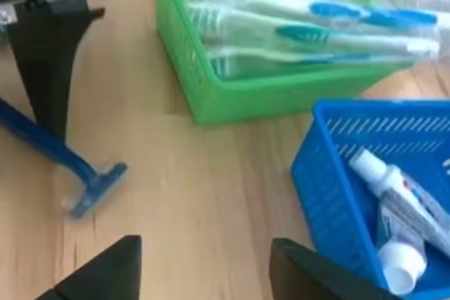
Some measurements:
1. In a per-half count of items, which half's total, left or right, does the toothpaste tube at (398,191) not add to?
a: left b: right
a
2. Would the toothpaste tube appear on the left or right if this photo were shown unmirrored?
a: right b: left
a
